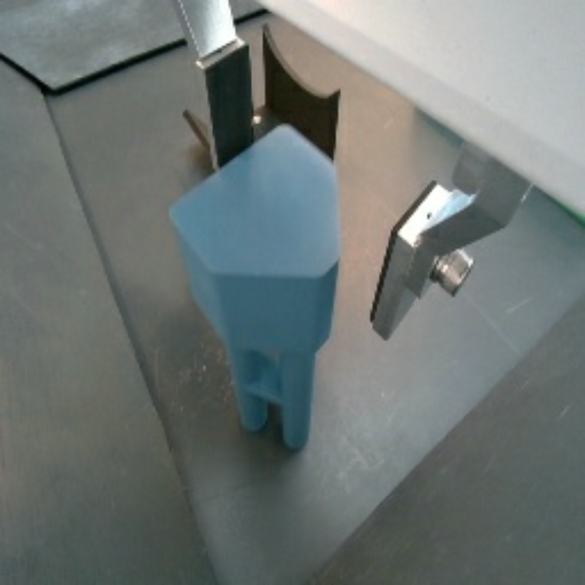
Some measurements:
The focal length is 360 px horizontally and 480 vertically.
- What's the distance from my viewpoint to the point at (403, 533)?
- about 19.5cm
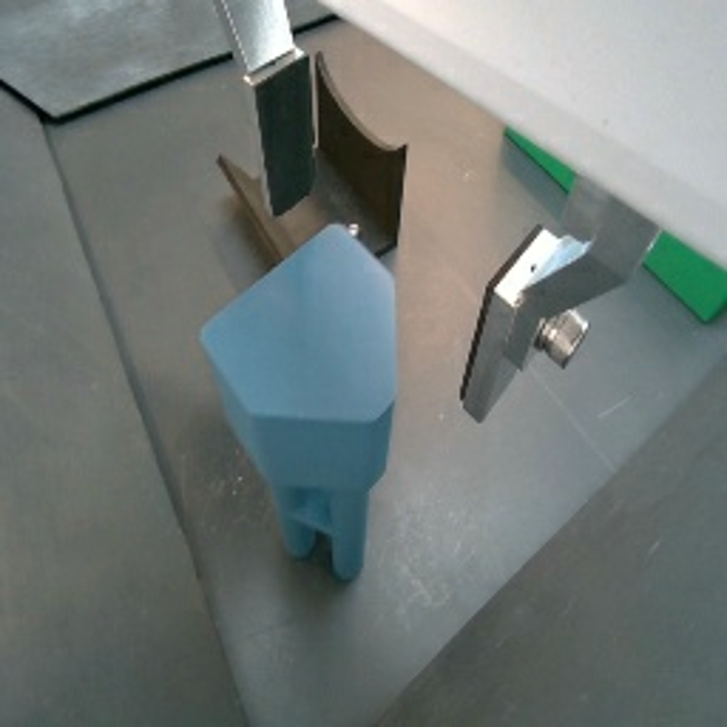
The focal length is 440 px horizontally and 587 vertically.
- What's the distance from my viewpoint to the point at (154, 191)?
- about 40.7cm
